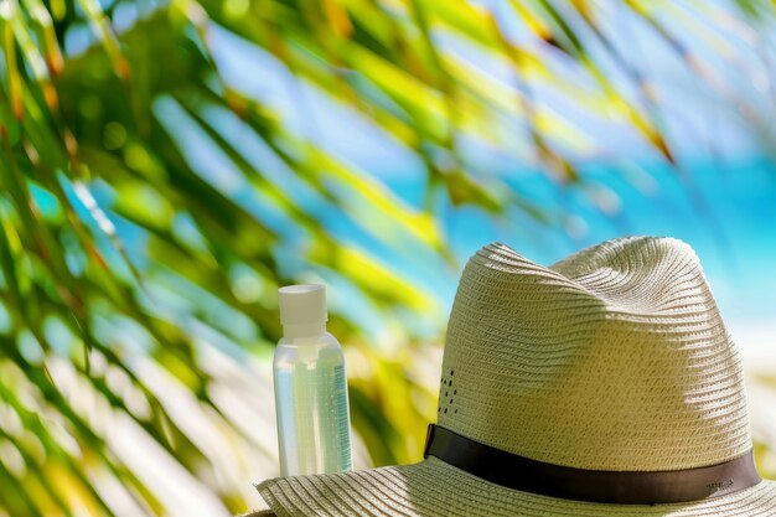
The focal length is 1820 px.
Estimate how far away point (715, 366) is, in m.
1.010
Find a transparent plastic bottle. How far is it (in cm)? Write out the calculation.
Pixel: (310, 387)
Edge pixels: (300, 285), (317, 471)
Size in the image = sqrt((317 - 300)**2 + (471 - 285)**2) = 187 px
True size ~ 10.8 cm
Distance from the camera = focal length * true size / size in the image = 1820 * 10.8 / 187 = 105.1 cm
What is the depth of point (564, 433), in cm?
99.5
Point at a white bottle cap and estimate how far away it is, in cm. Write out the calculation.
Pixel: (303, 304)
Edge pixels: (278, 304), (325, 304)
Size in the image = 325 - 278 = 47 px
True size ~ 2.7 cm
Distance from the camera = focal length * true size / size in the image = 1820 * 2.7 / 47 = 104.6 cm
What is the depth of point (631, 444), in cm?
98.7
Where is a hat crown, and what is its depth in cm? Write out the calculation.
Pixel: (595, 360)
Edge pixels: (449, 335), (741, 384)
Size in the image = sqrt((741 - 449)**2 + (384 - 335)**2) = 296 px
True size ~ 16.5 cm
Distance from the camera = focal length * true size / size in the image = 1820 * 16.5 / 296 = 101.5 cm
